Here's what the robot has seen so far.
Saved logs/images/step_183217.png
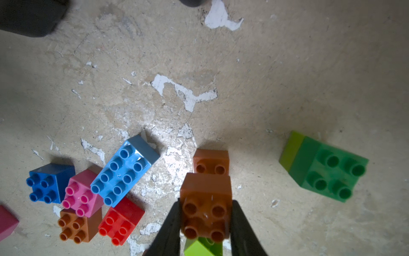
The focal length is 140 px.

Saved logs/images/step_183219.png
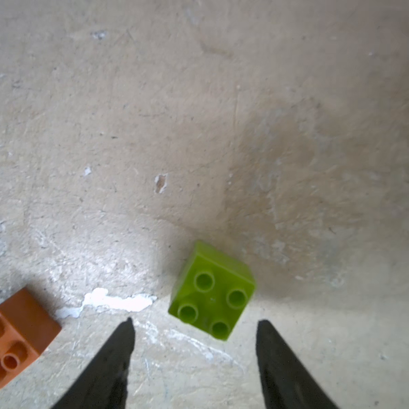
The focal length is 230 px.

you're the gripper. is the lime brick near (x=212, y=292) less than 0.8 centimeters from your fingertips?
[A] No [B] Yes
[A] No
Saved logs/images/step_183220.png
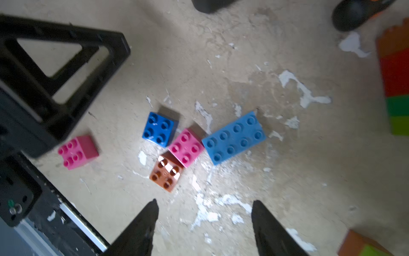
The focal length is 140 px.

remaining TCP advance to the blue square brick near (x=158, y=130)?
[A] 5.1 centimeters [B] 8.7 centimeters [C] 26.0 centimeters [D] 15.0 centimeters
[B] 8.7 centimeters
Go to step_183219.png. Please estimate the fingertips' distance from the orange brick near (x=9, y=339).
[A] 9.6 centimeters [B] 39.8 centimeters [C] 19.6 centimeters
[A] 9.6 centimeters
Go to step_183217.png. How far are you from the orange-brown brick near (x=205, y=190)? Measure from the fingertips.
1.7 centimeters
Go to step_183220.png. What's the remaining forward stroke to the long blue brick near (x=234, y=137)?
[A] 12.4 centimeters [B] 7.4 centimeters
[B] 7.4 centimeters
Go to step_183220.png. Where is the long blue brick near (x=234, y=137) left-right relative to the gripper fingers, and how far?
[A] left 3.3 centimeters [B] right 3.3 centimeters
[B] right 3.3 centimeters
